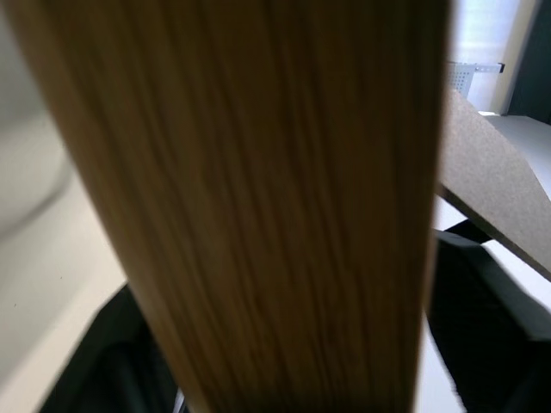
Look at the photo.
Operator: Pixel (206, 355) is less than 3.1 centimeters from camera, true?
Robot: nope
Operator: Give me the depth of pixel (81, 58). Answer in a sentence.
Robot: The camera is 4.3 centimeters from pixel (81, 58).
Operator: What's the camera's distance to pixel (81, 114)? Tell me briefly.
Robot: About 4.6 centimeters from the camera.
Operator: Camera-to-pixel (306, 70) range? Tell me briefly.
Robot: Estimated at 4.3 centimeters.
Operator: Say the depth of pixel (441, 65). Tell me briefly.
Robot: Looks like 4.4 centimeters.
